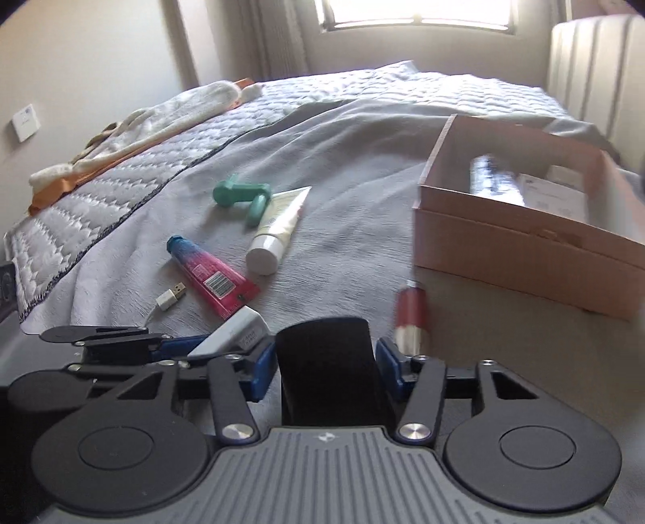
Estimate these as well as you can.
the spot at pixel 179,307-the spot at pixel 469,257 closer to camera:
The spot at pixel 469,257.
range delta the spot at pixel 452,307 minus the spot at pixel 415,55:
-1442 mm.
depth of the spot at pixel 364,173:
345 mm.
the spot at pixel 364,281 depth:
219 mm.
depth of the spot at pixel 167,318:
217 mm.
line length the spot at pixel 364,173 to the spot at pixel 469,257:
194 mm.
